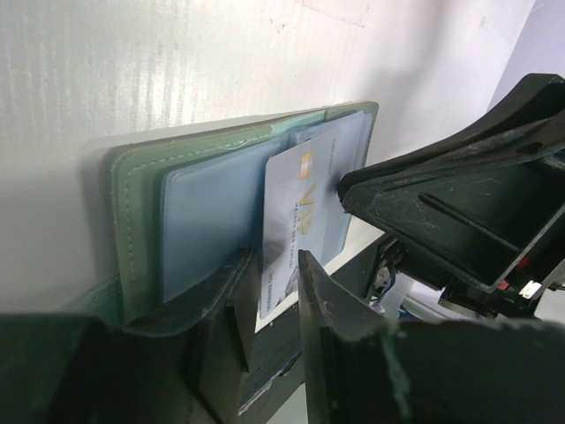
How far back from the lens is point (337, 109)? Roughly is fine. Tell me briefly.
About 163 mm from the camera.
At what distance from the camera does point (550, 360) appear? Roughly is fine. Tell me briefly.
31 mm, roughly.
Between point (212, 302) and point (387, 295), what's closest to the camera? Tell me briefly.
Point (212, 302), I think.
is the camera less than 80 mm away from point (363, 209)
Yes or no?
no
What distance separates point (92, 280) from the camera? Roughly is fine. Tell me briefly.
Maybe 97 mm.
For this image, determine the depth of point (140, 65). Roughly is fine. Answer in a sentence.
It's 82 mm away.
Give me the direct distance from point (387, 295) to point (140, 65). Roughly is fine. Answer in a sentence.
It comes to 517 mm.
